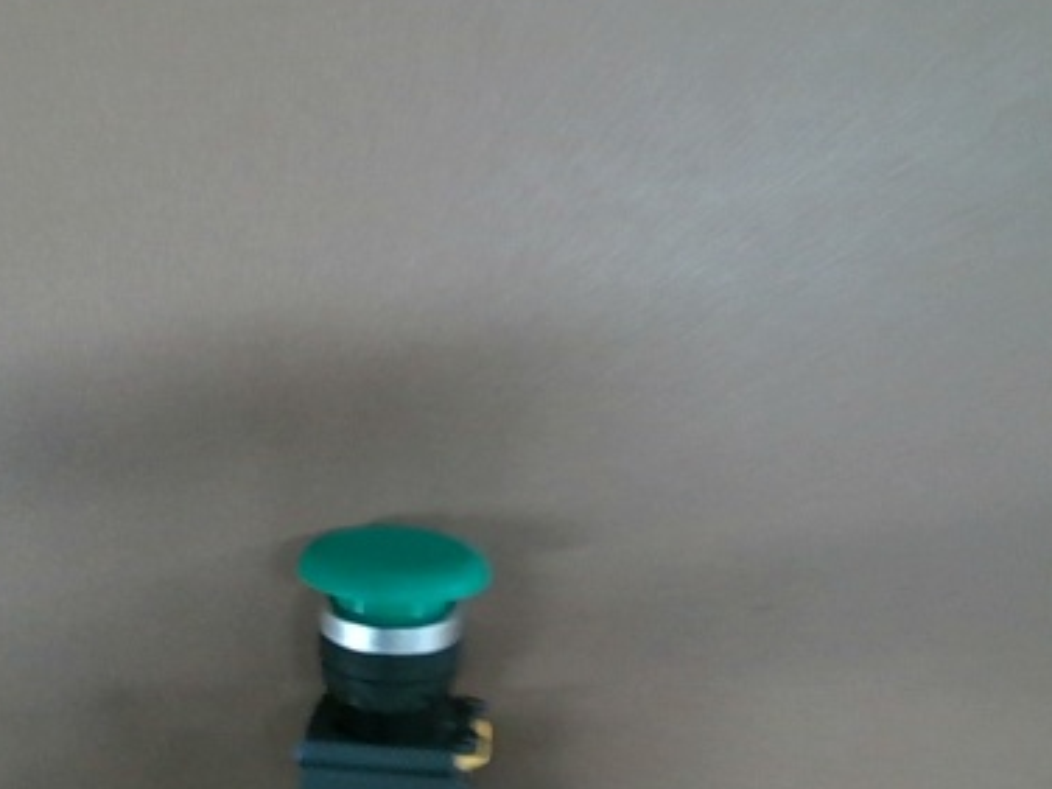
[request] Measure longest side of the green-capped button. I need it in centimetres.
[reply] 3.7 cm
[request] How far does the camera sit from the green-capped button (centimetres)?
[reply] 21.5 cm
